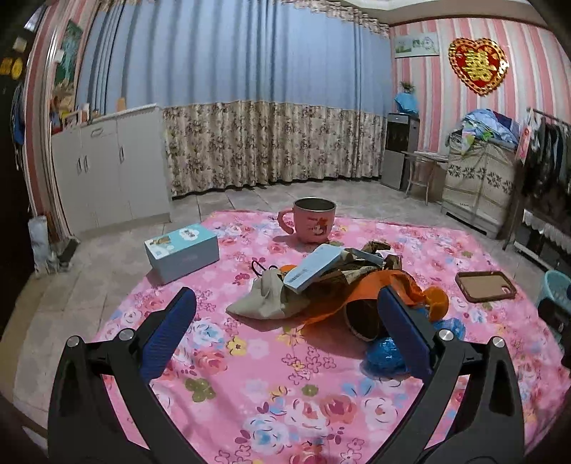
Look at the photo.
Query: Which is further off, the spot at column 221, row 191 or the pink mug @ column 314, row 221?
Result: The spot at column 221, row 191 lies farther out.
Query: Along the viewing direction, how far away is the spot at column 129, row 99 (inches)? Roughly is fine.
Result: Maybe 55 inches.
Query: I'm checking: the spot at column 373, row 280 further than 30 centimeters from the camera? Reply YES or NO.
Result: NO
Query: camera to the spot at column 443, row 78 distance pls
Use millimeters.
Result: The depth is 1727 millimeters.
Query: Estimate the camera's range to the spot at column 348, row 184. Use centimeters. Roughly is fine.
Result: About 269 centimeters.
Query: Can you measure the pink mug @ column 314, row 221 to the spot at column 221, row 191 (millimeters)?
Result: Just about 2090 millimeters.
